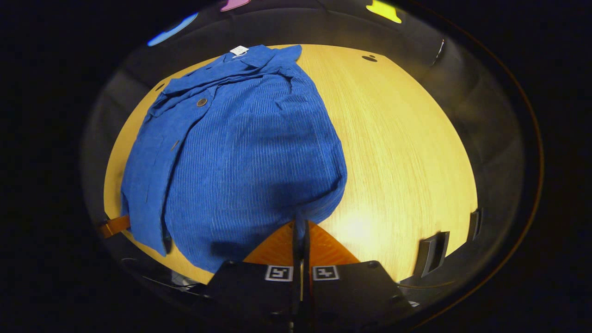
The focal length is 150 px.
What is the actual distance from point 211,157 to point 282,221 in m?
0.12

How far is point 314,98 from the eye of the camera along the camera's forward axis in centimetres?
20.0

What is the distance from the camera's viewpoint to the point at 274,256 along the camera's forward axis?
87 mm

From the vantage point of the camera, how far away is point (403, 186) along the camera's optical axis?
153 millimetres

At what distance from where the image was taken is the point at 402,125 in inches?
7.59

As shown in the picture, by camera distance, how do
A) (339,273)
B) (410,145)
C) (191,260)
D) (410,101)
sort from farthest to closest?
(410,101), (410,145), (191,260), (339,273)

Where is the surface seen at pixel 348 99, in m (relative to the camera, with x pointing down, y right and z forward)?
(-0.137, 0.086, 0.215)

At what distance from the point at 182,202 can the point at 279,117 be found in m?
0.18

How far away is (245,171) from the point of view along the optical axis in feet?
0.52

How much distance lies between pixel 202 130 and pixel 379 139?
249mm

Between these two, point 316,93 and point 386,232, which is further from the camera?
point 316,93

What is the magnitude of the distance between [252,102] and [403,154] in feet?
0.79

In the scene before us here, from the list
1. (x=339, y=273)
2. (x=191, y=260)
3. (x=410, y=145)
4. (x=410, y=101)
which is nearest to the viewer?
(x=339, y=273)

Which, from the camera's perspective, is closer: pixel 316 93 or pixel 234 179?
pixel 234 179

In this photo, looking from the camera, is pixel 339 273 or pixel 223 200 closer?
pixel 339 273

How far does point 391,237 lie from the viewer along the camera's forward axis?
0.424 ft

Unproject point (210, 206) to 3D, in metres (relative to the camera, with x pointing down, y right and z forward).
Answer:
(0.047, -0.097, 0.140)

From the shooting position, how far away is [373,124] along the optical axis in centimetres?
19.2

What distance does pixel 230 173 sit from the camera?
0.515 feet

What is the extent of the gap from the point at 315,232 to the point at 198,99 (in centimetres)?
32.8

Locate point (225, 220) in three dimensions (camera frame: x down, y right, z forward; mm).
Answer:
(60, -76, 135)

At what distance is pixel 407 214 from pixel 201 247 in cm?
24.9

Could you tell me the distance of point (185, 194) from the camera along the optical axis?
14.1 cm
